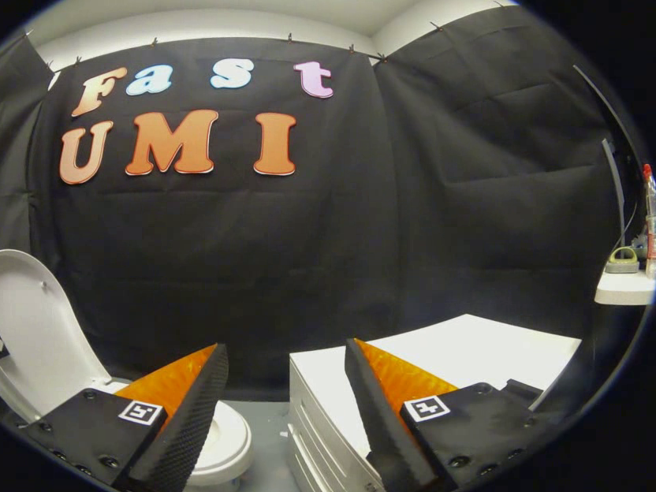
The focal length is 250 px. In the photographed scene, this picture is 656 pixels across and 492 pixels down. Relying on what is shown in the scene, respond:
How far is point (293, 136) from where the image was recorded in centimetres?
105.6

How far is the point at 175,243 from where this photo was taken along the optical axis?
3.175 ft

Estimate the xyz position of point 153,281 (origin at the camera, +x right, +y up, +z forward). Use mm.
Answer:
(-792, -201, 958)

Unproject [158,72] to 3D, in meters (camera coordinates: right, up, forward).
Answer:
(-0.850, 1.070, 0.790)

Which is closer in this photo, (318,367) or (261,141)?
(318,367)

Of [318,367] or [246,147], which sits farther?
[246,147]

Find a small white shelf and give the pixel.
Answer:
[624,287]

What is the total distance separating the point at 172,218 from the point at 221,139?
0.46 m

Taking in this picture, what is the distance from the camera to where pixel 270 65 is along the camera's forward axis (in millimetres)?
966

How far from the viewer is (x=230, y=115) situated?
37.66 inches

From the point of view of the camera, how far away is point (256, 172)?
1030mm

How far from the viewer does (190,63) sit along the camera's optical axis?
838mm

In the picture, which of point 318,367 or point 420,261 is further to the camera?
point 420,261

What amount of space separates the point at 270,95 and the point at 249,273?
98.3cm

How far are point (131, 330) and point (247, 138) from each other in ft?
4.16

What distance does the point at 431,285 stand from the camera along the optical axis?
1.12m

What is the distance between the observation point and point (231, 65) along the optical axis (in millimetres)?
908

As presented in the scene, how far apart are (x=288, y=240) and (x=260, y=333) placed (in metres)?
0.53
